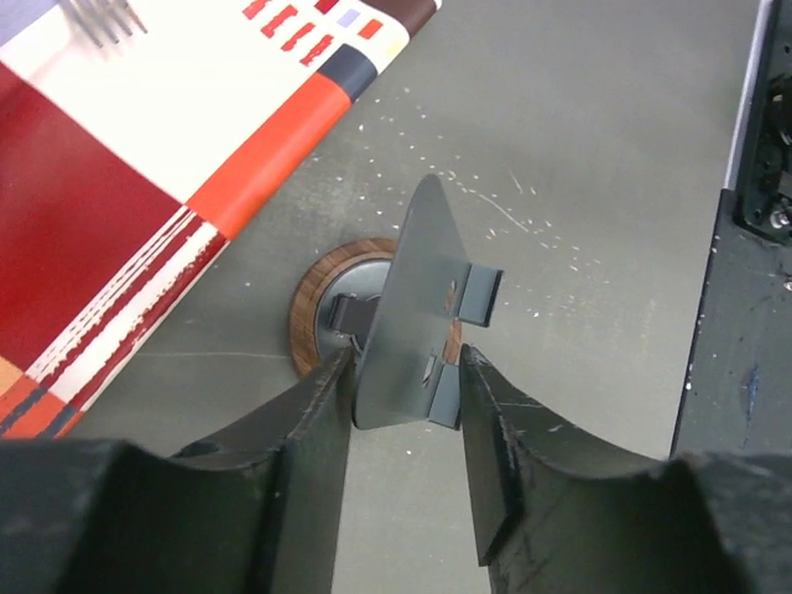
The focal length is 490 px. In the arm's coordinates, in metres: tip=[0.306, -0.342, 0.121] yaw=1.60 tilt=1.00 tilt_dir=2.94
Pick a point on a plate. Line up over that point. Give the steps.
Plate: at (402, 359)
Going straight down, the gripper lands at: (405, 360)
Offset right in the picture ≈ -0.005 m
Offset up in the picture ≈ 0.001 m
Picture right, in the arm's axes = (cos(yaw), sin(yaw)) = (cos(1.60), sin(1.60)) = (-0.029, 1.000)
Picture up, in the arm's axes = (-sin(yaw), cos(yaw)) = (-1.000, -0.029)
Move = offset right × picture right + offset up × picture up = -0.005 × (-0.029, 1.000) + 0.001 × (-1.000, -0.029) = (-0.001, -0.005) m
New position = tip + move = (0.306, -0.342) + (-0.001, -0.005) = (0.305, -0.347) m
Distance to move = √((-0.001)² + (-0.005)²) = 0.005 m
Already lined up (within 0.02 m)? 0.005 < 0.02, so yes
